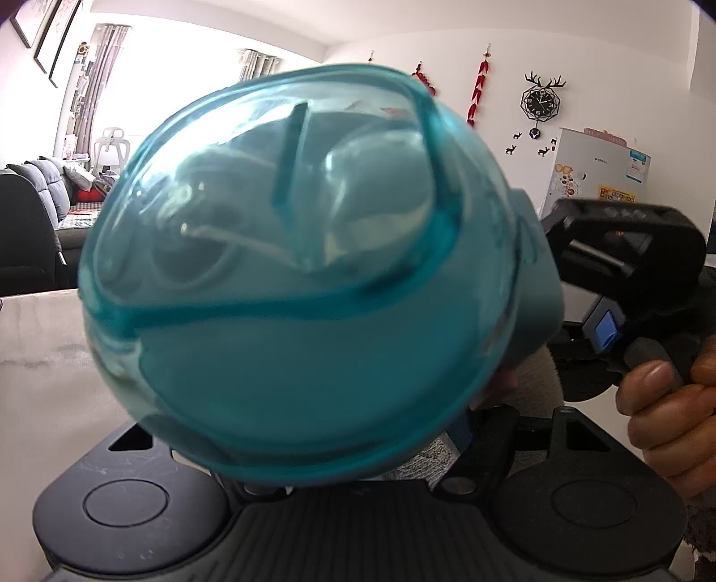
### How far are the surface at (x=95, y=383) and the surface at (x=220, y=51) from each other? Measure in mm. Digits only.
4616

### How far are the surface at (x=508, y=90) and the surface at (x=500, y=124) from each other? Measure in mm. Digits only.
295

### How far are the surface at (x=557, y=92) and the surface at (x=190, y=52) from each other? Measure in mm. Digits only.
4012

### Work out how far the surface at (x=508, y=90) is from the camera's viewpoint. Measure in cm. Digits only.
190.0

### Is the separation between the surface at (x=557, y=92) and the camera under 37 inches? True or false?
false

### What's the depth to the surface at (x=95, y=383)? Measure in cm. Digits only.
21.0

